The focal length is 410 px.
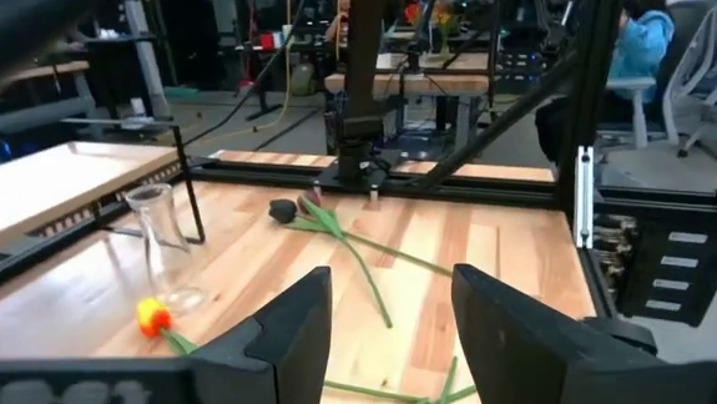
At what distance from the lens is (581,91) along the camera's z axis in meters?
0.560

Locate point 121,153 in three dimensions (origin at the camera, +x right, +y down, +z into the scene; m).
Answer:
(-0.311, -0.063, 0.529)

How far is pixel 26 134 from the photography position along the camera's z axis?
2.809 meters

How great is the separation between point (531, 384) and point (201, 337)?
0.418 meters

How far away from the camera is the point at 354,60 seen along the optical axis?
0.598 m

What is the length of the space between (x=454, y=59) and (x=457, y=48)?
241mm

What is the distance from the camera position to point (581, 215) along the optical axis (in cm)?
55.7

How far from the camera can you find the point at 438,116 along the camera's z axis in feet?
10.130

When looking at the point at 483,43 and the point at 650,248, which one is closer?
the point at 650,248

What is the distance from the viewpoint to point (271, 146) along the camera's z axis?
347.9 cm

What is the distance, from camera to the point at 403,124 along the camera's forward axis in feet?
10.136

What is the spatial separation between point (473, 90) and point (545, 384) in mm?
1831

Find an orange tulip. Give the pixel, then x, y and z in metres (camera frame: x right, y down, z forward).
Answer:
(151, 316), at (-0.214, 0.118, 0.412)

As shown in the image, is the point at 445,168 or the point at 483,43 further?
the point at 483,43

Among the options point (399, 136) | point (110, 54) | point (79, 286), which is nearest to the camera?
point (79, 286)

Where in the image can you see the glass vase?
(162, 240)

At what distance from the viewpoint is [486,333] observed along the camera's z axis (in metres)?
0.083

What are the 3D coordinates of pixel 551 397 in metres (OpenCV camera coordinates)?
(0.030, 0.030, 0.061)

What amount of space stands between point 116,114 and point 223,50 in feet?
5.437
